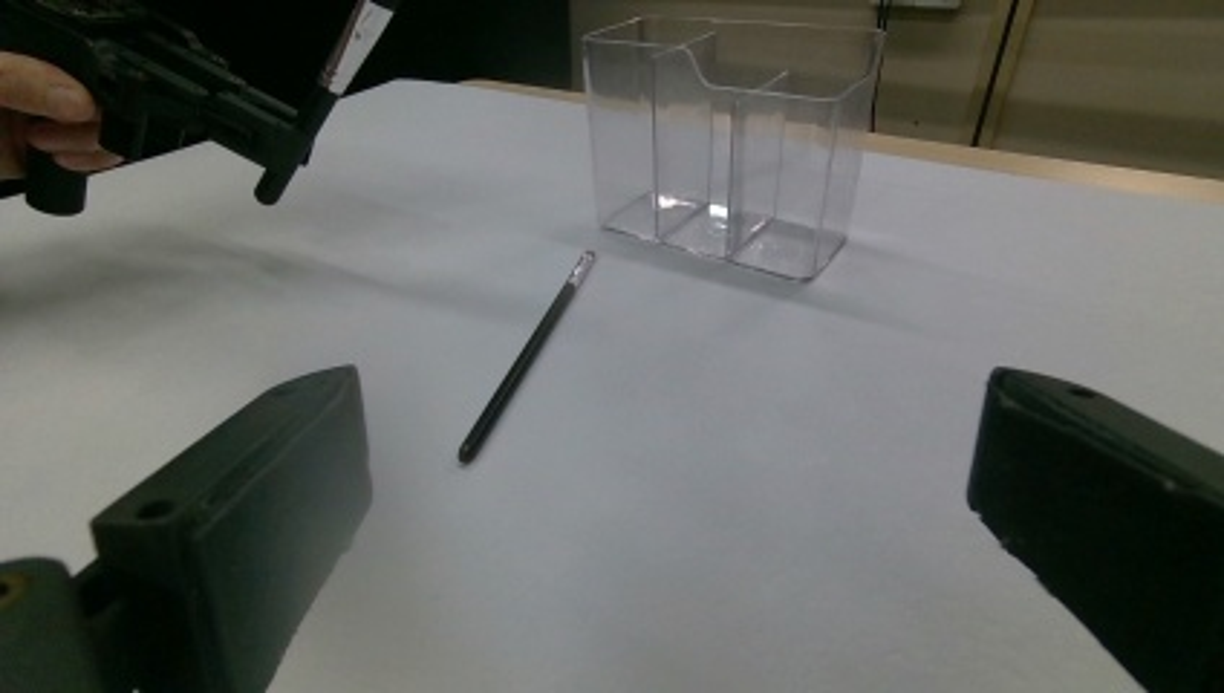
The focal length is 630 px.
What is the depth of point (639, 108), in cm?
29.6
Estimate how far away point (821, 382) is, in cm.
23.9
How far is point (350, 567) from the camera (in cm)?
18.7
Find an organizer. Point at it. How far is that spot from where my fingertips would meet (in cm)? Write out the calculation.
Where the fingertips would meet: pixel (660, 393), depth ≈ 11.2 cm
Organizer: pixel (728, 102), depth ≈ 26.7 cm
Forward = object depth − fingertip depth = 26.7 − 11.2 = 15.5 cm
Right of the fingertips ≈ 4.2 cm
Down from the fingertips ≈ -11.3 cm
Straight-line distance = √(forward² + right² + down²) = √(15.5² + 4.2² + (-11.3)²) = 19.6 cm
